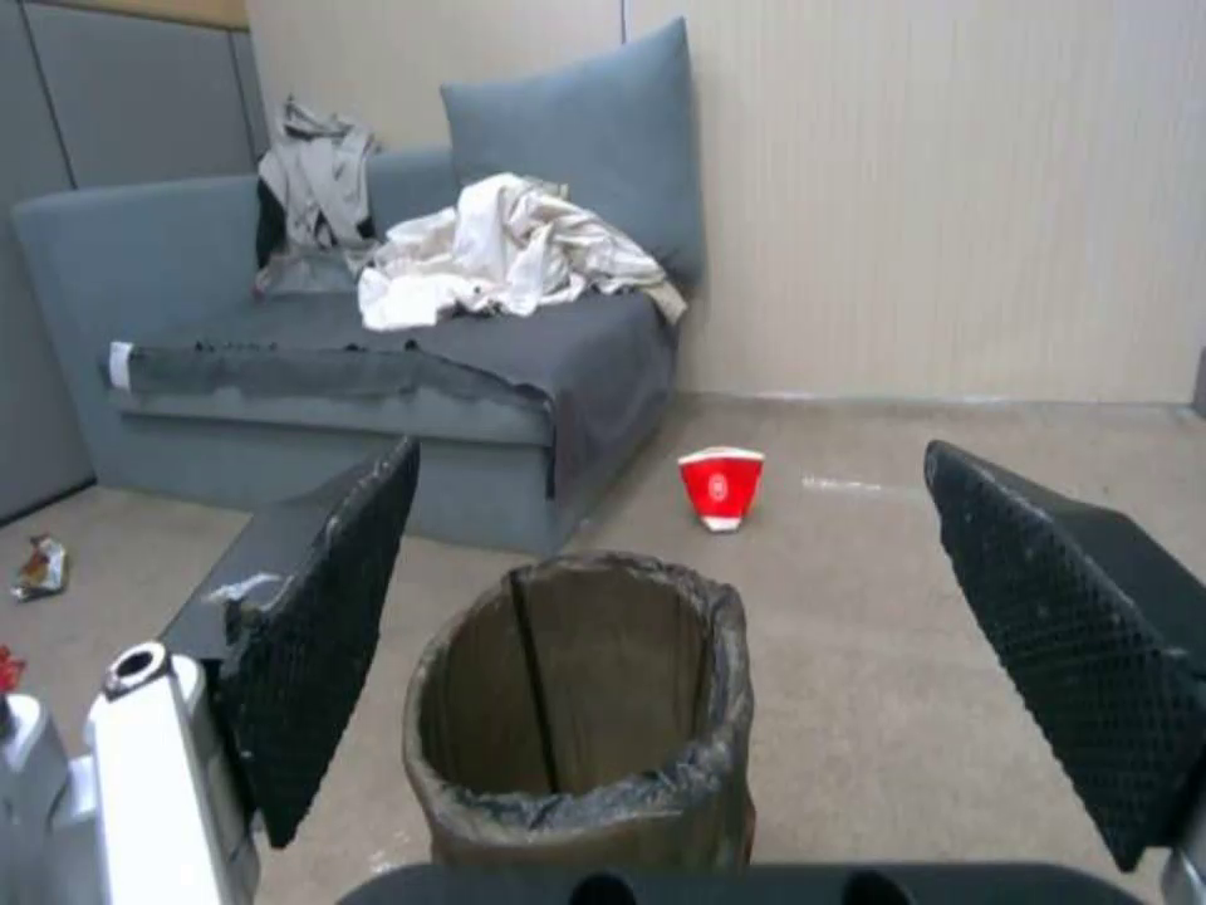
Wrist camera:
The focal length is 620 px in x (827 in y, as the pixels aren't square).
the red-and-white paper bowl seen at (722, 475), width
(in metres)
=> 0.123 m.
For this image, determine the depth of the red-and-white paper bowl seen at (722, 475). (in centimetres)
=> 110.1 cm.
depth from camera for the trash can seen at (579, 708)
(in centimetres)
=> 56.8 cm.
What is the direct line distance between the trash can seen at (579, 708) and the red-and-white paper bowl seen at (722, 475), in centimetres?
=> 60.2 cm.
